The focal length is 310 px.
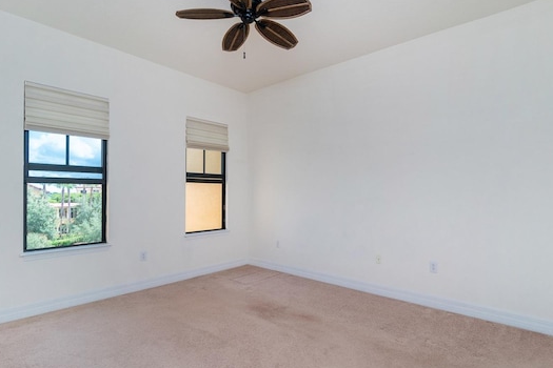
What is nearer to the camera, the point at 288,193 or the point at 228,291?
the point at 228,291

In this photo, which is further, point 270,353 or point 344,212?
point 344,212

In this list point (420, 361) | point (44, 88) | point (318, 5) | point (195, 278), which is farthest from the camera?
point (195, 278)

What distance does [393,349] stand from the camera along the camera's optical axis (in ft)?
7.29

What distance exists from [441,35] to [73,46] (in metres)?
3.75

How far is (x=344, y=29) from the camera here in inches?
118

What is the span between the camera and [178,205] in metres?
4.18

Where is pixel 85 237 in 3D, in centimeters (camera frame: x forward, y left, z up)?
(349, 206, -58)

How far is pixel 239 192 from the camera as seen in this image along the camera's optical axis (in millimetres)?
4902

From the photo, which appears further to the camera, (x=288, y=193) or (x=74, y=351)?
(x=288, y=193)

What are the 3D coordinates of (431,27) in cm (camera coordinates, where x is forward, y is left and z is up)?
(294, -152, 153)

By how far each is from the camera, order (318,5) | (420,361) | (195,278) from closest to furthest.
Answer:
(420,361), (318,5), (195,278)

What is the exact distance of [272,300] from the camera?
3.33 metres

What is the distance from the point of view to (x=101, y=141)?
359cm

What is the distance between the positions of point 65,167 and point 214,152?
6.15ft

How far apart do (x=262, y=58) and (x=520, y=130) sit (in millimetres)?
2729

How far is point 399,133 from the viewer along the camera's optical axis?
10.8 feet

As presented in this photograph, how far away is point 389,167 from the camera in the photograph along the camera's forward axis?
133 inches

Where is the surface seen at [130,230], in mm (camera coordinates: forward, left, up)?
(3718, 1696, -548)

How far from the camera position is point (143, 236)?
3834 mm

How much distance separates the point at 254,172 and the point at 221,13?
9.33 ft

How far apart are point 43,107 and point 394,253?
3849 mm

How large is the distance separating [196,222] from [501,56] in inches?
157
